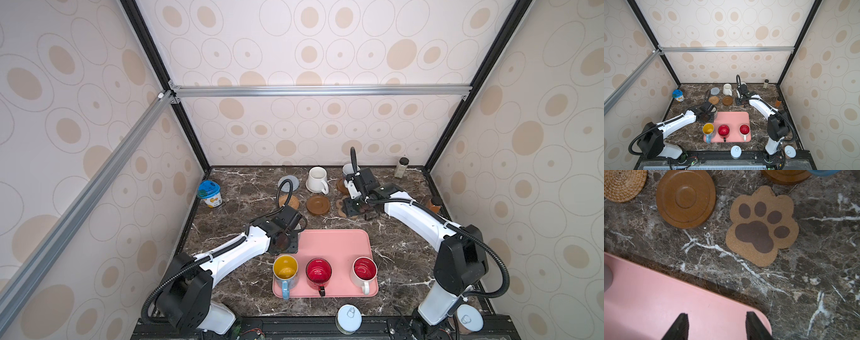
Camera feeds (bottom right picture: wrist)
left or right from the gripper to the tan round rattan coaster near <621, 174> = left
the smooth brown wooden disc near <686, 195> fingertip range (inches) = 8.0
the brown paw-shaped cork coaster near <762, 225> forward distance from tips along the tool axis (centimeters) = 14.8
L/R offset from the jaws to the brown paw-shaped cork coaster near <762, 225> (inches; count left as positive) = -3.1
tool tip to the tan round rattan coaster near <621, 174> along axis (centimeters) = 22.4
